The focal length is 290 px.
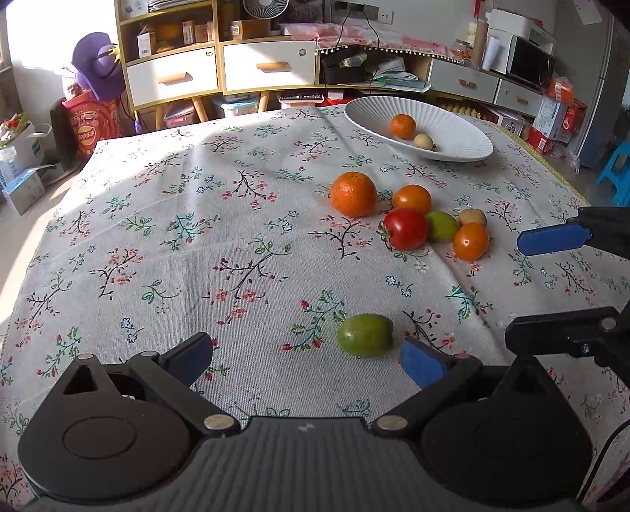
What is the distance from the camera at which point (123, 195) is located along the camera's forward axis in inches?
10.99

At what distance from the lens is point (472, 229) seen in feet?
0.716

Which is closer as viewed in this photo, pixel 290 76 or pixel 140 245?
pixel 140 245

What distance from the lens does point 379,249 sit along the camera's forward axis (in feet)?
0.769

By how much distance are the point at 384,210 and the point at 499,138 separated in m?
0.400

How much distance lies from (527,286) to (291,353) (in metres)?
0.212

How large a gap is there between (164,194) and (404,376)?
0.915ft

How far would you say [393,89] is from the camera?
1.100 metres

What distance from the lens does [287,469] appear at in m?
0.044

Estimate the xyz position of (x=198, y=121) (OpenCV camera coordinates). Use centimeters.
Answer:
(-46.8, -64.4, 109.4)

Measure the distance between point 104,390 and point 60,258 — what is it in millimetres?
252

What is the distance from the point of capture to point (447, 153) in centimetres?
34.7

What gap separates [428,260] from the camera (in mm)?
228

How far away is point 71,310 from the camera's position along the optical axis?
0.183 meters

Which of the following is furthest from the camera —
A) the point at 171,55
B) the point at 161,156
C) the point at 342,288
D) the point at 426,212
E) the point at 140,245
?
the point at 171,55

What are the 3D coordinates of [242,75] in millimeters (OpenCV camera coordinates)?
(-248, -758, 941)

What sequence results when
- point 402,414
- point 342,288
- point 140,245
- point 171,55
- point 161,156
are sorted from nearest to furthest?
point 402,414, point 342,288, point 140,245, point 161,156, point 171,55

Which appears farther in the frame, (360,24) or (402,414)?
(360,24)

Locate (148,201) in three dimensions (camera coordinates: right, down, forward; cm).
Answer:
(-16.5, -7.2, 27.0)

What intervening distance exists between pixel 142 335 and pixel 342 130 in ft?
1.195

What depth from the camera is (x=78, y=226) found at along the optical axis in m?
0.248

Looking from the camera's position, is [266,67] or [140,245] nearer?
[140,245]

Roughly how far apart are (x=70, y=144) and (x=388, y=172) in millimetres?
1380
